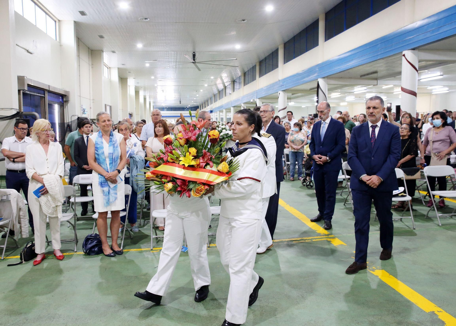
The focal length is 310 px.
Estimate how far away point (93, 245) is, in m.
3.850
